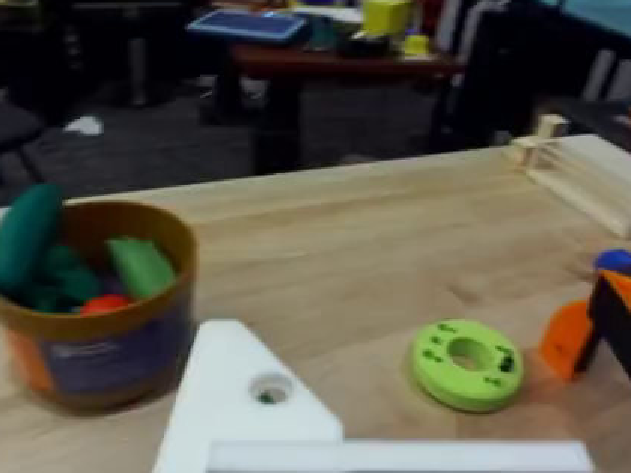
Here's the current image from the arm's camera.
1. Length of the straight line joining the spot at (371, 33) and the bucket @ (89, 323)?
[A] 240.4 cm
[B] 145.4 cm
[B]
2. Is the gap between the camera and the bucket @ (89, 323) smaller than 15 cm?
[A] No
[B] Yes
[A]
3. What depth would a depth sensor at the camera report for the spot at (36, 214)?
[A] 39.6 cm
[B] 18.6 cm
[A]
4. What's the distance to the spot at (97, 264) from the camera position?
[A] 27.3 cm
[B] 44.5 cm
[B]
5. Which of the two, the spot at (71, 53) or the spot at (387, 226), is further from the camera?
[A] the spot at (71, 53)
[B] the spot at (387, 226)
[A]
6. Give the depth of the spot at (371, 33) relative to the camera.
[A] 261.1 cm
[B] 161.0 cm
[B]
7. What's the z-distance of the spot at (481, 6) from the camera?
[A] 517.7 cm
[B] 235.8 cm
[B]
